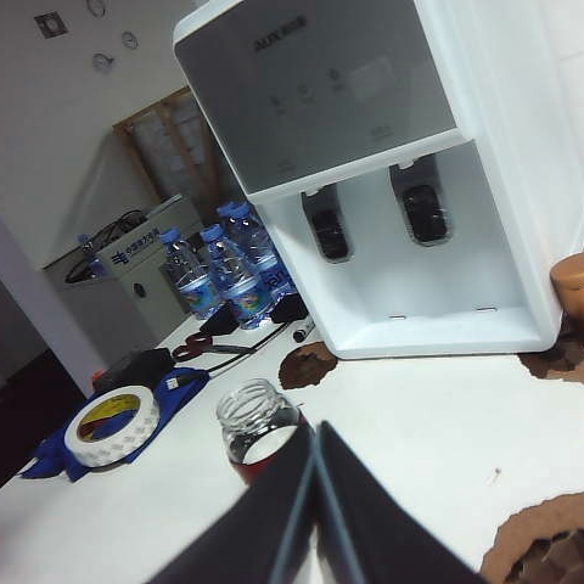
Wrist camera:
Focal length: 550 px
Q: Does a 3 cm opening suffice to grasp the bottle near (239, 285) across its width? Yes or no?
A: no
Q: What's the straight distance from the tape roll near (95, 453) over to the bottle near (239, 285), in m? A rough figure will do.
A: 0.29
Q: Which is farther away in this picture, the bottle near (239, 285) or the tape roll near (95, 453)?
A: bottle
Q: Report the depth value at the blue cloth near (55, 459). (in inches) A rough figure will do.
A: 29
